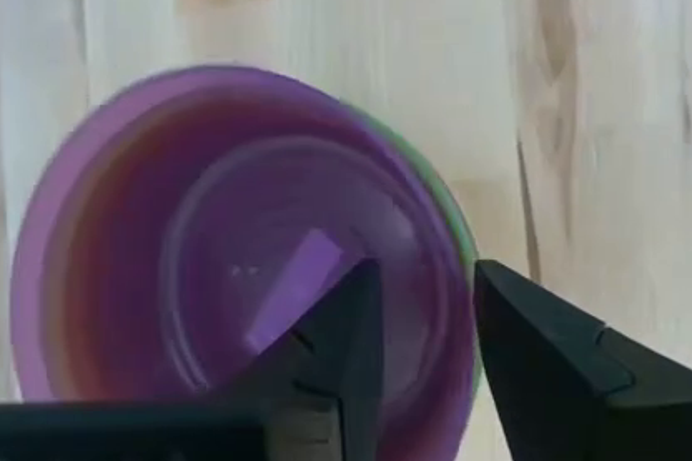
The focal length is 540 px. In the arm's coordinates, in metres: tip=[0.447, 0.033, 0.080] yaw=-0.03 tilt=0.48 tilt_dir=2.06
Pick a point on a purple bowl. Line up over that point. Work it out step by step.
Purple bowl: pixel (228, 275)
Going straight down, the gripper lands at: (457, 277)
Offset right in the picture ≈ -0.061 m
Offset up in the picture ≈ -0.002 m
Picture right, in the arm's axes = (cos(yaw), sin(yaw)) = (cos(-0.03), sin(-0.03)) = (1.000, -0.030)
Picture up, in the arm's axes = (-sin(yaw), cos(yaw)) = (0.030, 1.000)
Move = offset right × picture right + offset up × picture up = -0.061 × (1.000, -0.030) + (-0.002) × (0.030, 1.000) = (-0.061, 0.000) m
Target = tip + move = (0.447, 0.033) + (-0.061, 0.000) = (0.386, 0.033) m
Length of the move = √((-0.061)² + 0.000²) = 0.061 m
Lined up to begin with (within 0.02 m)? 0.061 ≥ 0.02, so no
